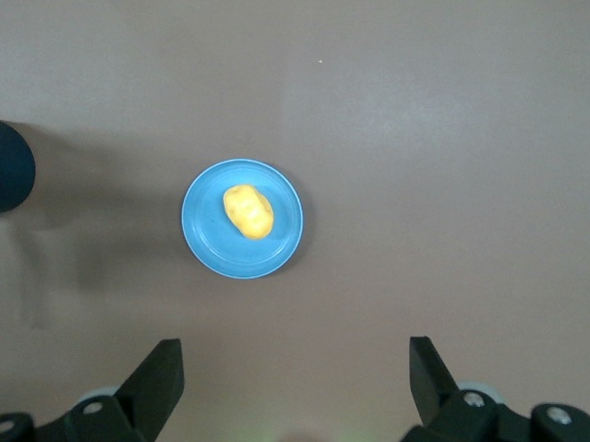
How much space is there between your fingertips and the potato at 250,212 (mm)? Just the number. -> 445
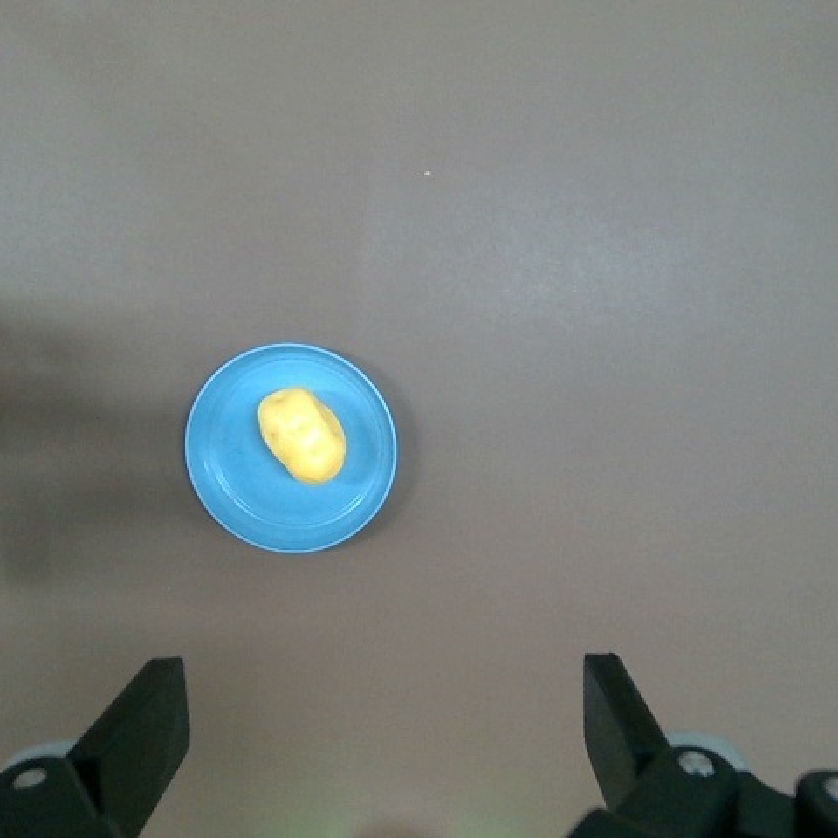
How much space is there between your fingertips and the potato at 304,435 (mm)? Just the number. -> 447
